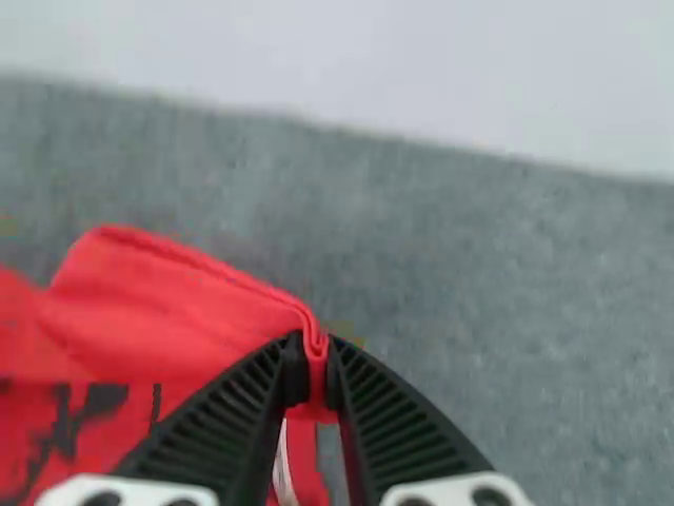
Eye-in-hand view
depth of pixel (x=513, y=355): 13.5 in
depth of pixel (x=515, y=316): 14.0 in
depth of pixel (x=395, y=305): 13.0 in
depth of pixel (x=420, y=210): 14.3 in
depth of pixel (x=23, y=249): 10.9 in
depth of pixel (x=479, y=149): 15.8 in
